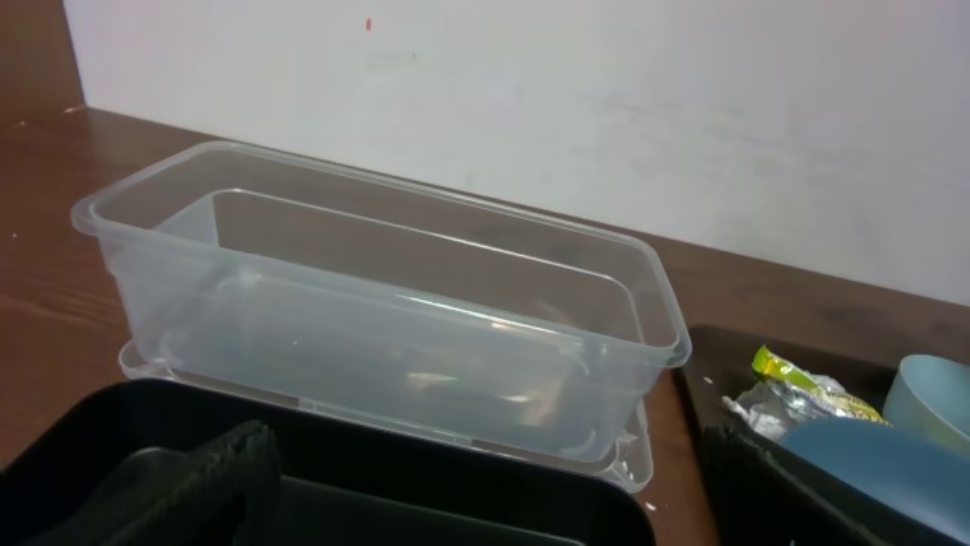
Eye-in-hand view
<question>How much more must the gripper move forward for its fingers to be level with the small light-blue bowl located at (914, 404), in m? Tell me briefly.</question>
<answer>About 0.196 m along the axis.</answer>
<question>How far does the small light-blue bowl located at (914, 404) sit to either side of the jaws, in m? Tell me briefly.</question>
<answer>About 0.298 m to the right.</answer>
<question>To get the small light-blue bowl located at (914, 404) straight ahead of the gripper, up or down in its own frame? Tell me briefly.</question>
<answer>The gripper should go down.</answer>
